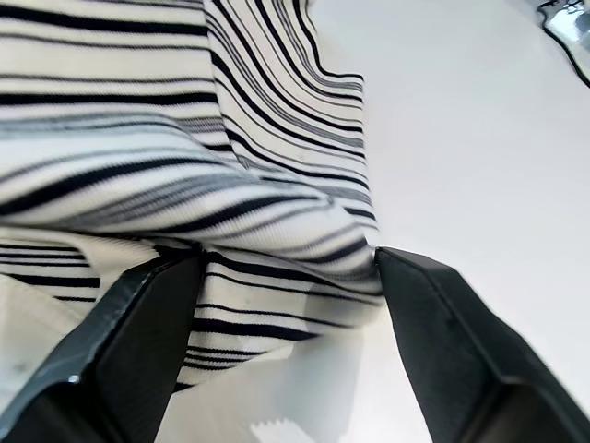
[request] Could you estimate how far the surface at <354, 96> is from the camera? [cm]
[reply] Roughly 17.6 cm from the viewpoint.
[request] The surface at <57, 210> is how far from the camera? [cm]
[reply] 6.8 cm.
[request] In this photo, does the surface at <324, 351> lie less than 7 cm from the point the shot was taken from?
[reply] no
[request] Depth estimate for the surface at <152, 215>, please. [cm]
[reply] Its depth is about 7.4 cm.
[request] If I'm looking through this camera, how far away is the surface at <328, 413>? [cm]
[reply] Roughly 9.9 cm.
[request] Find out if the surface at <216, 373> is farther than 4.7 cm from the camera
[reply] yes
